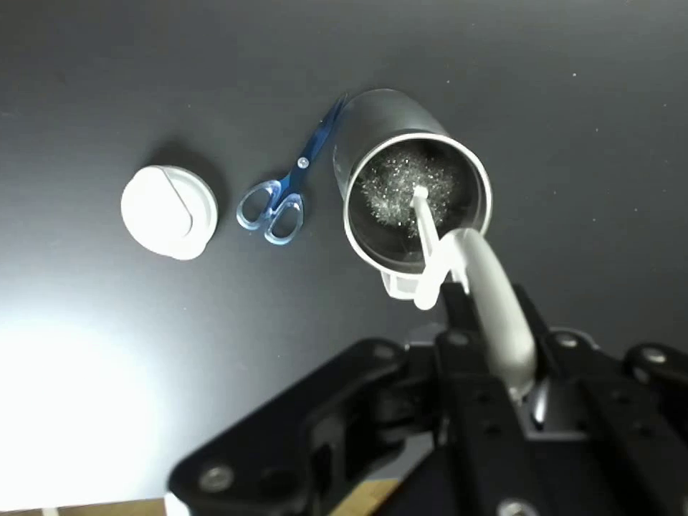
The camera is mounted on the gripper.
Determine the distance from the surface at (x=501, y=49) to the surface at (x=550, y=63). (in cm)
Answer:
5.0 centimetres
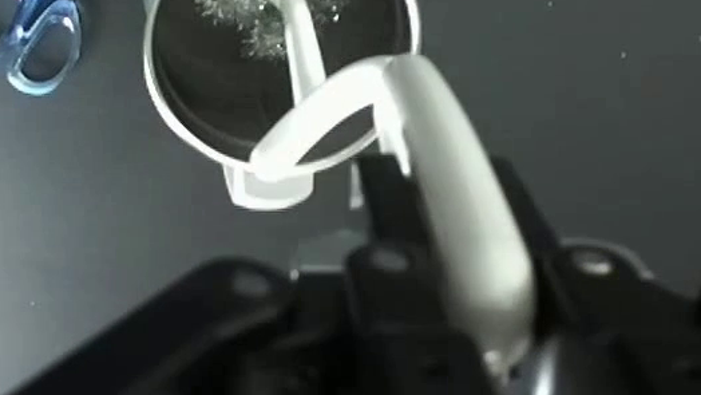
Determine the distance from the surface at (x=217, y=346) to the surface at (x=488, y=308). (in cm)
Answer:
4.0 centimetres
